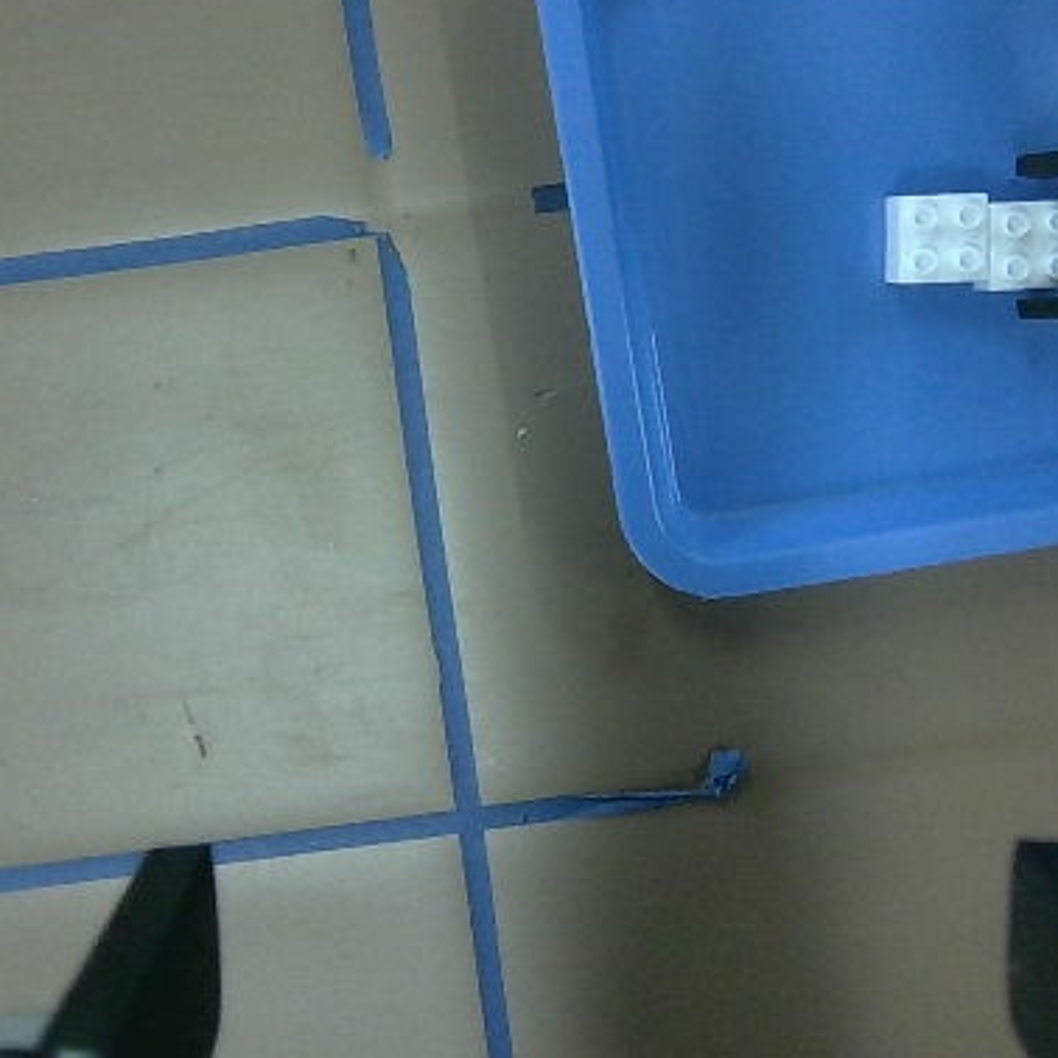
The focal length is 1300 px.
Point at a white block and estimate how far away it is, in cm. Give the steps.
Pixel: (939, 244)
Edges: (888, 239), (986, 239)
Size in pixels = 986 - 888 = 98 px
Actual size: about 3.5 cm
Depth = focal length * actual size / size in pixels = 1300 * 3.5 / 98 = 46.4 cm
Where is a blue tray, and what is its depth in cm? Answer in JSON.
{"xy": [807, 23], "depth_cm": 48.4}
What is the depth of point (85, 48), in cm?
48.6
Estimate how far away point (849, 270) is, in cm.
49.5
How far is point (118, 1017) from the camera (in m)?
0.11
